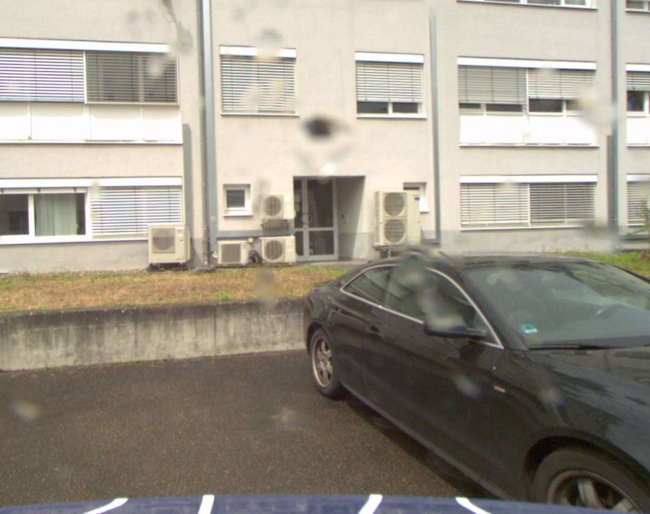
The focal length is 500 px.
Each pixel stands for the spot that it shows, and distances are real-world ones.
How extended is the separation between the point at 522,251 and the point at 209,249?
8.48 m

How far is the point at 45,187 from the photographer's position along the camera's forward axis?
31.9 ft

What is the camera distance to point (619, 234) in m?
15.7

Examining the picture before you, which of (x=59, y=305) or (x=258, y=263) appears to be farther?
(x=258, y=263)

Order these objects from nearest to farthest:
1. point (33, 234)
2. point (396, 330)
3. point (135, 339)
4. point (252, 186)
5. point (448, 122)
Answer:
point (396, 330)
point (135, 339)
point (33, 234)
point (252, 186)
point (448, 122)

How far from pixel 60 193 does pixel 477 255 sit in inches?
416

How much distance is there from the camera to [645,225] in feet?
37.0

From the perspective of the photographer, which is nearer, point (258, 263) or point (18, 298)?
point (18, 298)

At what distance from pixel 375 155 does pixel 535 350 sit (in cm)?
921

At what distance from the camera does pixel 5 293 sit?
7742mm

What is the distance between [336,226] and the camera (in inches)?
567

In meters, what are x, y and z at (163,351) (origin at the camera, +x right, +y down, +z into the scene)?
(-1.96, 1.15, 5.70)

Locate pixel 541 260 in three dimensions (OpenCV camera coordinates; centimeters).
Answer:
(535, 9, 1459)

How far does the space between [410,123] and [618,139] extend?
6211 millimetres

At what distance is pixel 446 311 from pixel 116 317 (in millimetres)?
4223

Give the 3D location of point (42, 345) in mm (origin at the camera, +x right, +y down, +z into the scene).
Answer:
(-3218, 1027, 5099)

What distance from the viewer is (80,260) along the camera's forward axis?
33.1 feet

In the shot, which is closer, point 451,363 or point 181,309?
point 451,363

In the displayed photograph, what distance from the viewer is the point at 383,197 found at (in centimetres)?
1293

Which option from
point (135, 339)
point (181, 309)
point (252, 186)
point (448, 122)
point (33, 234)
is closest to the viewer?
point (135, 339)

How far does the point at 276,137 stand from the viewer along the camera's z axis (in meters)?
11.8

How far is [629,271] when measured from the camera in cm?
1136

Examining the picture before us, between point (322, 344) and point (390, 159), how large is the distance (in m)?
9.19
